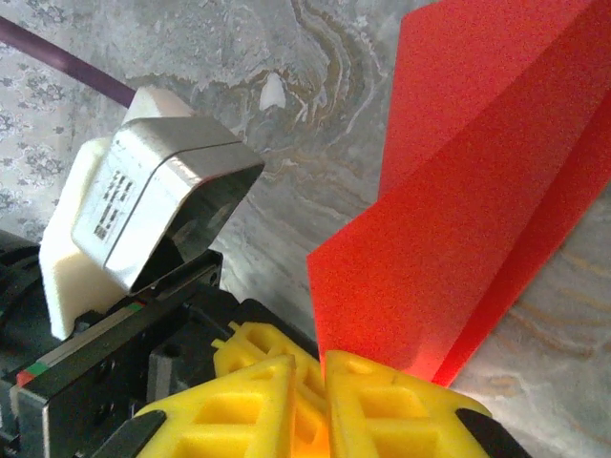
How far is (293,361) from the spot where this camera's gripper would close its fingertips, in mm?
8

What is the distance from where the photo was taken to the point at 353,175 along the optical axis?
0.468 ft

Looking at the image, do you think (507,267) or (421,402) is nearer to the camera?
(421,402)

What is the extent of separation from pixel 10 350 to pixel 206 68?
183mm

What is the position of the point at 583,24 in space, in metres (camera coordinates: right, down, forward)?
(0.065, -0.048, 0.087)

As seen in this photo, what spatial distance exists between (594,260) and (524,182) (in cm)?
2.4

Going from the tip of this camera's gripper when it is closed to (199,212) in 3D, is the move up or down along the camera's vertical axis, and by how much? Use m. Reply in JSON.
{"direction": "up", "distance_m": 0.040}

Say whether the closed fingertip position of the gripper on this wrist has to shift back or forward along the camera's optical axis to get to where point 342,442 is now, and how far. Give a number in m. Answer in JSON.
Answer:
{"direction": "back", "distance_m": 0.035}

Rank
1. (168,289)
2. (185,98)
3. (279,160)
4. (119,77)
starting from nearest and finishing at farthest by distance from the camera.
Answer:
(168,289) → (279,160) → (185,98) → (119,77)

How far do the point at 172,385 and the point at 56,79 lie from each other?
65.3cm

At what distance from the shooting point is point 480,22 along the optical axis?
0.341ft

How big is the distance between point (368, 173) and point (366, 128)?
0.055 ft

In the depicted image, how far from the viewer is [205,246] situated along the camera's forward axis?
0.419ft

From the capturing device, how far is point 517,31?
0.10m

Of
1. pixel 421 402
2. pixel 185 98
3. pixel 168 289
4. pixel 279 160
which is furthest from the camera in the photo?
pixel 185 98

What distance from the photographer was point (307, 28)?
0.16 m

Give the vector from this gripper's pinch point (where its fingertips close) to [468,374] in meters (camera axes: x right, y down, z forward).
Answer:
(0.047, 0.008, 0.017)

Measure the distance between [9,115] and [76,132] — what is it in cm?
11.3

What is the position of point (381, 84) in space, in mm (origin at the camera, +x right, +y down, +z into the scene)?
(27, -52, 132)

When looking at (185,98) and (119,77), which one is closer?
(185,98)

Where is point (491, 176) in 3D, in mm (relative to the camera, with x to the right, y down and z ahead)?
(46, -13, 92)

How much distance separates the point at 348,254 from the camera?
3.36 inches

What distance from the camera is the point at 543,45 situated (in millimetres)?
92

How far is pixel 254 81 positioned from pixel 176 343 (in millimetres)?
136

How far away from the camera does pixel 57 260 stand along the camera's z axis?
100 mm

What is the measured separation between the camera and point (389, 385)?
2.82 inches
